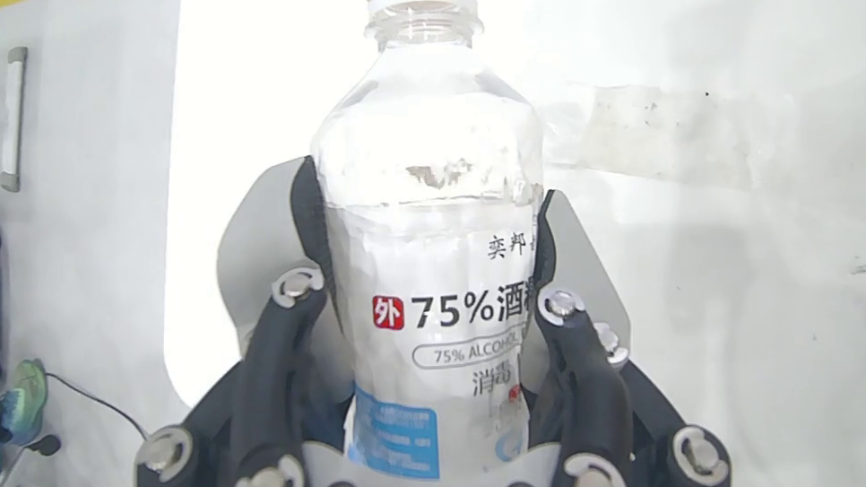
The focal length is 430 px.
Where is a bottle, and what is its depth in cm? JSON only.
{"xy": [428, 159], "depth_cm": 9.4}
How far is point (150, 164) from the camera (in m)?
1.14
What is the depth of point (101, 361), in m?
1.20
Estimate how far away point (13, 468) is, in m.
1.15
